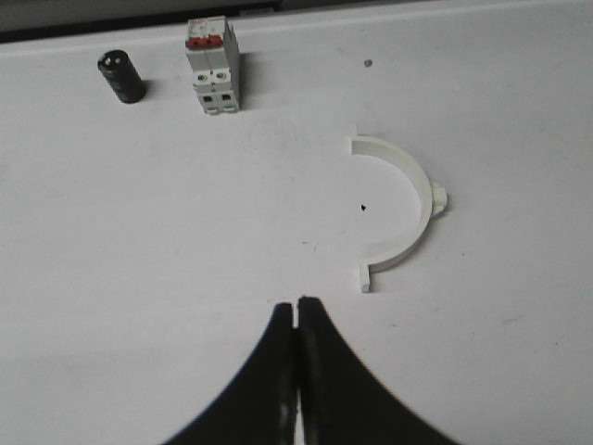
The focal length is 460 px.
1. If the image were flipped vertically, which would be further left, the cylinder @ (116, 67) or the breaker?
The cylinder
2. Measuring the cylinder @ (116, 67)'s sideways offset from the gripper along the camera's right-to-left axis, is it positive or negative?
Positive
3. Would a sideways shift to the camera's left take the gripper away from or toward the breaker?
Toward
